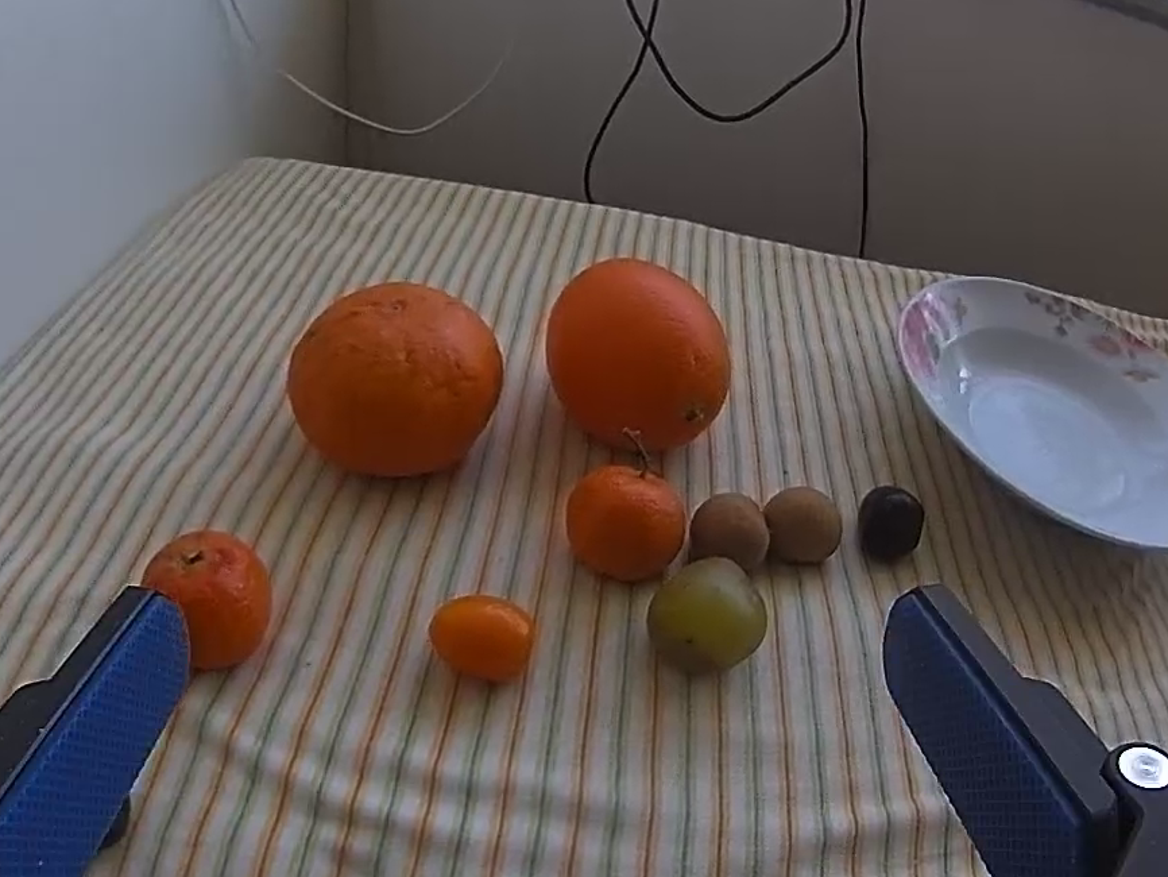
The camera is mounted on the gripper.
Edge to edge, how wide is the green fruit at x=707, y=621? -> It's about 3.2 centimeters across.
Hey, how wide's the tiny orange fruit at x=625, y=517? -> About 3.7 centimeters.
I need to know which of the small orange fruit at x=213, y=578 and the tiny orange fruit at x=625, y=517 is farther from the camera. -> The tiny orange fruit is the more distant one.
